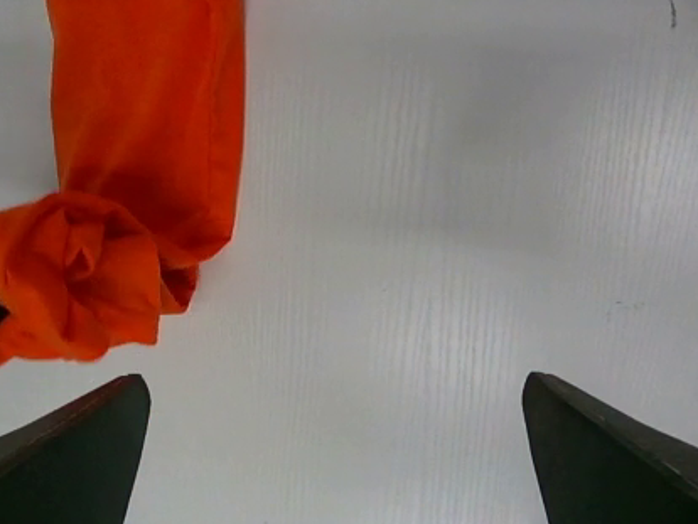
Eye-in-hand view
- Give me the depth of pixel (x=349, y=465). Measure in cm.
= 42.5
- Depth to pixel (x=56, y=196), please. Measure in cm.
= 31.3
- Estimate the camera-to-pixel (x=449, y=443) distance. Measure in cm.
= 40.3
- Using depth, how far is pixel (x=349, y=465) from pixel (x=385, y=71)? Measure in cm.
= 24.5
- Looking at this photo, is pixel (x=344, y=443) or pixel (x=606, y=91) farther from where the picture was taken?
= pixel (x=344, y=443)
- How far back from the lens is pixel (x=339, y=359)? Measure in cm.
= 40.7
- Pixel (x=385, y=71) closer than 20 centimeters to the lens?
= No.
